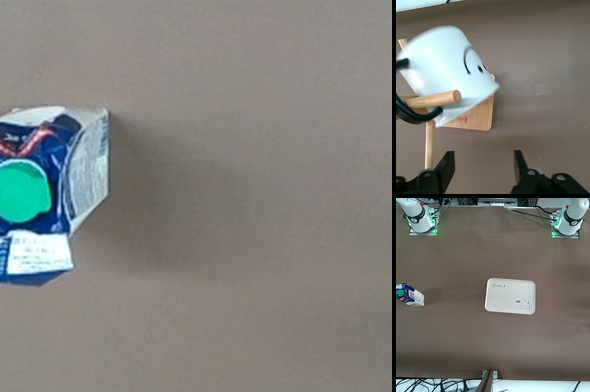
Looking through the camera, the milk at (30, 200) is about 40.4 cm away.
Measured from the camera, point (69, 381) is 64.2 cm away.
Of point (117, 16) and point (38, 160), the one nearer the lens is point (38, 160).
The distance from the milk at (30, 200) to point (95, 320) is 24.8 cm.
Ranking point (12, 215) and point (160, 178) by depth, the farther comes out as point (160, 178).
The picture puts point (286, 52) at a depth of 58.4 cm.
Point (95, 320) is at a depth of 63.1 cm.
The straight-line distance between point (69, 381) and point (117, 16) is 30.1 cm.
